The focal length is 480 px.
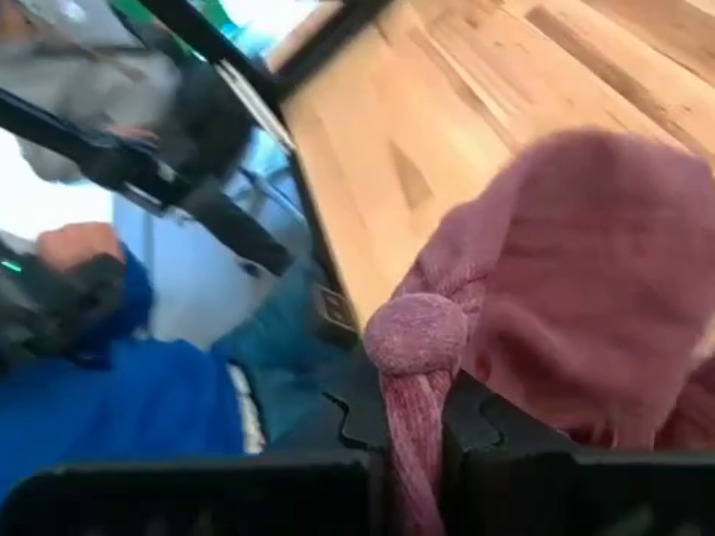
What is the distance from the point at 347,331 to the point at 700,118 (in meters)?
0.346

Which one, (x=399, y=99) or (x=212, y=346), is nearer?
(x=399, y=99)

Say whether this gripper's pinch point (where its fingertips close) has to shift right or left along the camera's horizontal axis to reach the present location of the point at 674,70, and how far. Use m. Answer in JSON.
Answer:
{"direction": "right", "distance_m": 0.257}

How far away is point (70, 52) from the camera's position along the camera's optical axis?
4.295ft

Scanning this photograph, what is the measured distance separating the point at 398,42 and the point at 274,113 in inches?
9.17

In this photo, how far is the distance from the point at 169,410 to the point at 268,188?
4.057 feet

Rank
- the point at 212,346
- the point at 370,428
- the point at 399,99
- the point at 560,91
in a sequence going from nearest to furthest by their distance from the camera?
the point at 370,428 → the point at 560,91 → the point at 399,99 → the point at 212,346

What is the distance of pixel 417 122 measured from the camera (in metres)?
0.571

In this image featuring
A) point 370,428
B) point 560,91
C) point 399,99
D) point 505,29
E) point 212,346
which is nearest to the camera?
point 370,428

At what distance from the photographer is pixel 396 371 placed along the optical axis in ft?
0.268

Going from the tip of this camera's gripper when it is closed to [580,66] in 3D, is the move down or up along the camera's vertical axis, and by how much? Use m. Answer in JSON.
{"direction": "up", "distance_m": 0.213}

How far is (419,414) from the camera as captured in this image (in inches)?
2.81

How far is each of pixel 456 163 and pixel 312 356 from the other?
0.906 feet

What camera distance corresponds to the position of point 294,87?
77.6 centimetres

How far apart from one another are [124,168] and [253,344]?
0.381 meters

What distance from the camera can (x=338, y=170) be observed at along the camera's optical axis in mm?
624

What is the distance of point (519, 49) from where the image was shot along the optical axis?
0.519 meters

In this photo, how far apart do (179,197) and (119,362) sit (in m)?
0.388

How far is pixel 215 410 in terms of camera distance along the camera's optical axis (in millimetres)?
574

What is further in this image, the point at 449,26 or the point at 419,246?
the point at 449,26

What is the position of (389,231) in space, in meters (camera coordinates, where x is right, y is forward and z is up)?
(0.035, 0.528, 0.040)

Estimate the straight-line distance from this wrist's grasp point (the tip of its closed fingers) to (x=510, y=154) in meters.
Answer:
0.410

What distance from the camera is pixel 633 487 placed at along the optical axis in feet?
0.115

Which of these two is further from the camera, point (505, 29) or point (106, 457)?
point (505, 29)

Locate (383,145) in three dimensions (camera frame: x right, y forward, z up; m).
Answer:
(0.032, 0.592, 0.151)

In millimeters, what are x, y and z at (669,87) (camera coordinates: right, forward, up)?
(260, 401, 151)

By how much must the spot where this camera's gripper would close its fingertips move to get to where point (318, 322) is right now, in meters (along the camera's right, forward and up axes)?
(-0.047, 0.353, -0.033)
